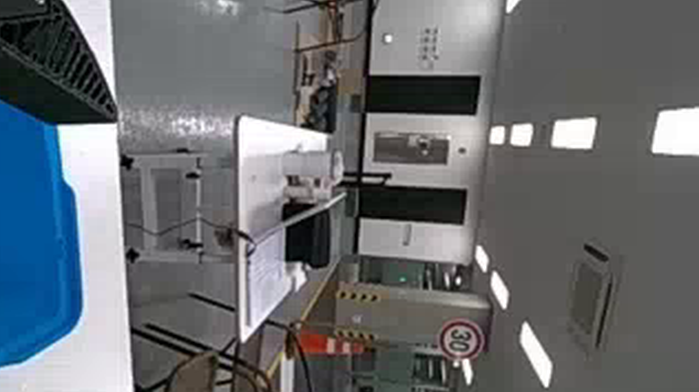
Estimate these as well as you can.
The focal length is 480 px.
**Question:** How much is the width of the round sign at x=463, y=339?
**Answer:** I'd put it at 1.5ft.

